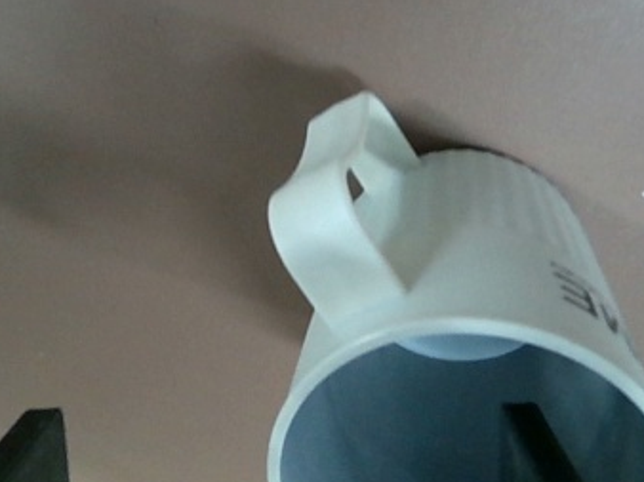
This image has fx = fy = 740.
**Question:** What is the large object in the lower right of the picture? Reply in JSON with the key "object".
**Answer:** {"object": "white cup with a handle"}

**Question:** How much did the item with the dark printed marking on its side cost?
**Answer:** I can't tell its price from this photo.

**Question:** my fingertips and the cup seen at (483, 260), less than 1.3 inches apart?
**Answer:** no

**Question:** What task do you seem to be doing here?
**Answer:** I seem to be reaching for a cup, perhaps to pick it up, with one of my gripper's fingers apparently inside its opening.

